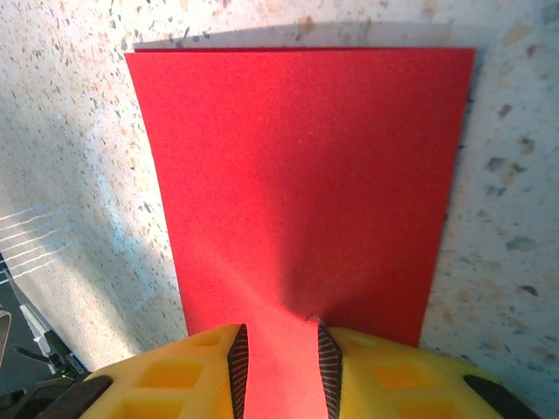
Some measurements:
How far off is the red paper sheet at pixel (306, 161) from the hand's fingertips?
Estimated at 1.9 inches.
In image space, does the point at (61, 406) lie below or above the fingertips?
The point at (61, 406) appears below the fingertips in the picture.
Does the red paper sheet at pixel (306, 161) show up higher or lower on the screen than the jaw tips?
The red paper sheet at pixel (306, 161) is higher in the photo.
